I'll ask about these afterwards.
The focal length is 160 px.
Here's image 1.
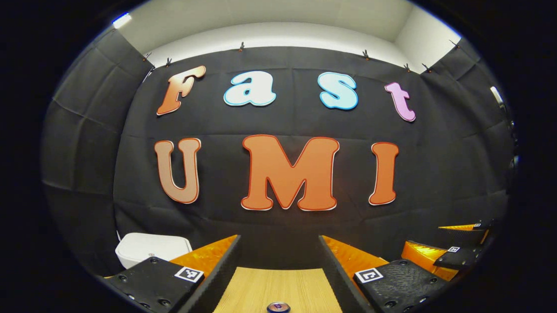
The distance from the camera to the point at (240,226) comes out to 0.606 metres.
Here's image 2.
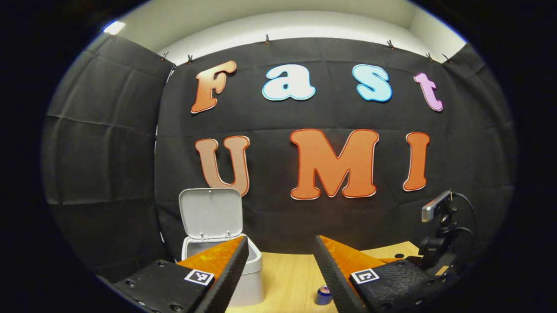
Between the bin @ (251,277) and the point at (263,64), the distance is 1.073 metres.
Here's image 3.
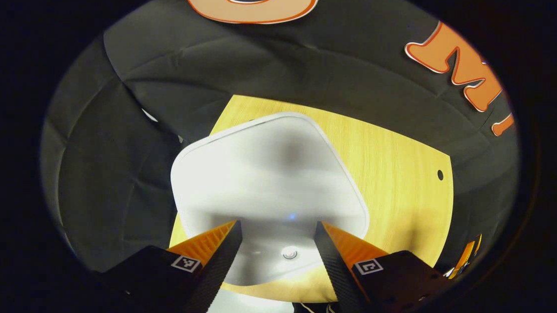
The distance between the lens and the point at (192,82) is 0.459 metres.
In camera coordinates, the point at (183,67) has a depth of 0.368 metres.
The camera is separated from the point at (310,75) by 0.395 metres.
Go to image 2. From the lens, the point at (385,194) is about 0.597 metres away.
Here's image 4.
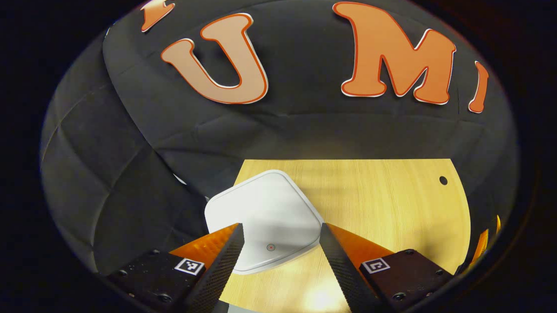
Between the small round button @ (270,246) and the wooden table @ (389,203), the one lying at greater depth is the wooden table.
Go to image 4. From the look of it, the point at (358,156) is 0.657 metres from the camera.
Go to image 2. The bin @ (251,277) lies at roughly 0.327 metres from the camera.
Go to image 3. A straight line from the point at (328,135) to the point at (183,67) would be 0.562 metres long.
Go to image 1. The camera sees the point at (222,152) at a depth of 0.632 metres.
